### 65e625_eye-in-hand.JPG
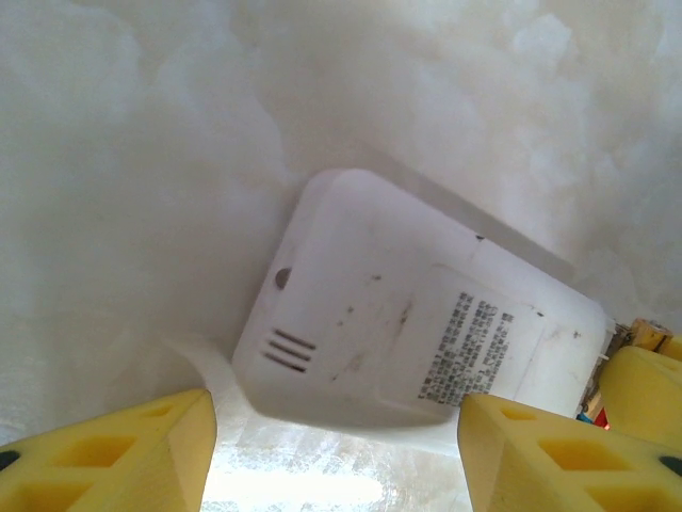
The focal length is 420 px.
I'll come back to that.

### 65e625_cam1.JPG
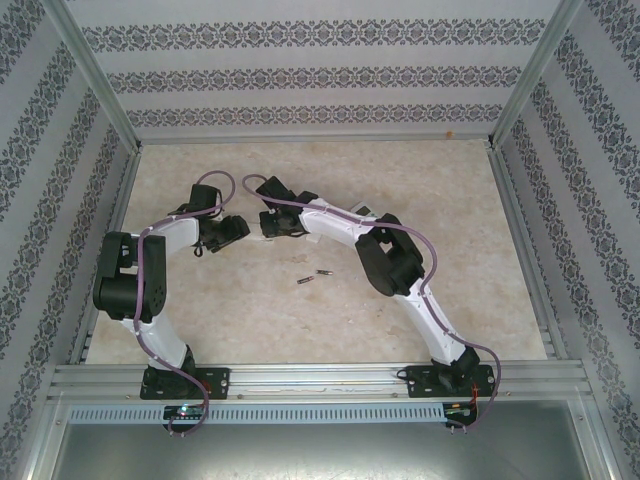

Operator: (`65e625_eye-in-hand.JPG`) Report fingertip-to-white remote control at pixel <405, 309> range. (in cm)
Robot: 2.8 centimeters.
